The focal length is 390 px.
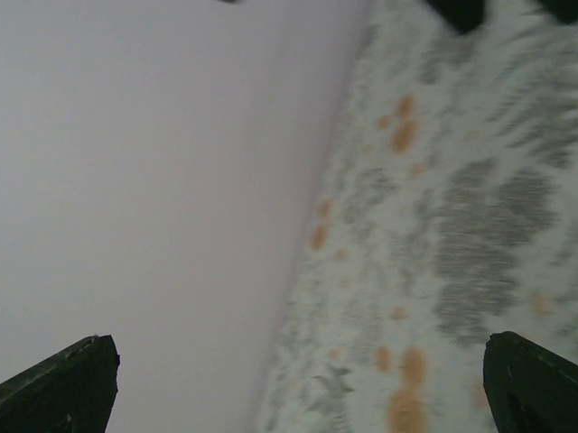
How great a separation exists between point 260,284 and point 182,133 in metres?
0.229

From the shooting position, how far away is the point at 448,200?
1.139 feet

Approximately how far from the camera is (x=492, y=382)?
0.091 meters

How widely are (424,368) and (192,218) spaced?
1.068 ft

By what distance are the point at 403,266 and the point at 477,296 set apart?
0.089 meters

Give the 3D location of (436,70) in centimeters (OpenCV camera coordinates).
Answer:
(15.8, -15.6, 41.4)

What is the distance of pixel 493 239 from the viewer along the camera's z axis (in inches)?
11.61

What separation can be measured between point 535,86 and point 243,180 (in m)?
0.348

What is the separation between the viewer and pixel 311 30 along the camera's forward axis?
0.562 m

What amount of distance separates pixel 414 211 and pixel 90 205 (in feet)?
1.191

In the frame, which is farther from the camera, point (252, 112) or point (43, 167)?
point (252, 112)

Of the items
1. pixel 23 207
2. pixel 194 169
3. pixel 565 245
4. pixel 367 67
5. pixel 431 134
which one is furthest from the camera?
pixel 367 67

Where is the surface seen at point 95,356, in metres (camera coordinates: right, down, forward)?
(-0.043, 0.031, 0.087)

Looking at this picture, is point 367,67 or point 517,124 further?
point 367,67

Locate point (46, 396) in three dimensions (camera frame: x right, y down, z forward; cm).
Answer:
(-4.4, 3.3, 7.1)

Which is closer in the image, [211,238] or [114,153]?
[114,153]

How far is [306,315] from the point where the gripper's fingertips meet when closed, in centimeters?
42.9

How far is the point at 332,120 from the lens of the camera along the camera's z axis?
585 mm

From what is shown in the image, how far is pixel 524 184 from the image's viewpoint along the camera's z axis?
28.4 cm

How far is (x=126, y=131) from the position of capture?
0.469m

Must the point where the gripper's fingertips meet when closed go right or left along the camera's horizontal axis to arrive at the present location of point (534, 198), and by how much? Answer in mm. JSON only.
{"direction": "right", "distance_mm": 172}

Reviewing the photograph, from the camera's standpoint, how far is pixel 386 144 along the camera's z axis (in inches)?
18.01

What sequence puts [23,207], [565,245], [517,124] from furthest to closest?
[23,207] > [517,124] > [565,245]

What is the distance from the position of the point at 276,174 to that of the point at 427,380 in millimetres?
333

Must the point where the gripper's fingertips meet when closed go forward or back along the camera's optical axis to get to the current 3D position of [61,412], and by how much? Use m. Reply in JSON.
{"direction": "back", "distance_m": 0.019}

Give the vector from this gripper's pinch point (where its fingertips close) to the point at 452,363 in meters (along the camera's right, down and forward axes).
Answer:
(0.122, 0.078, 0.200)

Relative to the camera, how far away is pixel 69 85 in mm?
441
